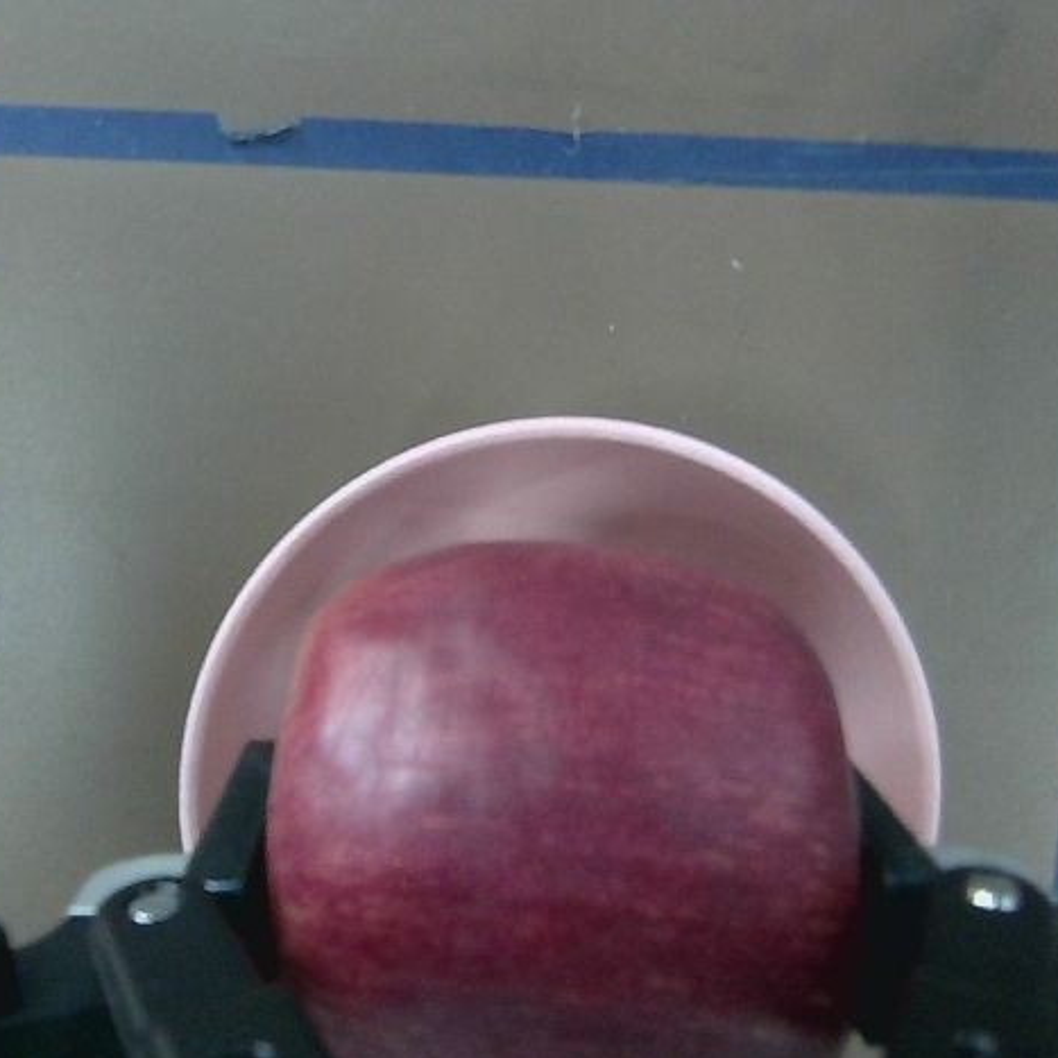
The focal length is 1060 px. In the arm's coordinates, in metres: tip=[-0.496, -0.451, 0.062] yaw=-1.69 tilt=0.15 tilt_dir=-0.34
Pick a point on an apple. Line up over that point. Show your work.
Apple: at (558, 782)
Going straight down, the gripper lands at: (534, 797)
Error right in the image ≈ 0.000 m
Error up in the image ≈ 0.015 m
Image right, in the arm's axes = (cos(yaw), sin(yaw)) = (cos(-1.69), sin(-1.69)) = (-0.119, -0.993)
Image up, in the arm's axes = (-sin(yaw), cos(yaw)) = (0.993, -0.119)
Move = error right × image right + error up × image up = 0.000 × (-0.119, -0.993) + 0.015 × (0.993, -0.119) = (0.015, -0.002) m
New position = tip + move = (-0.496, -0.451) + (0.015, -0.002) = (-0.481, -0.453) m
Length of the move = √(0.015² + (-0.002)²) = 0.015 m
Lined up before the move (within 0.02 m)? 0.015 < 0.02, so yes
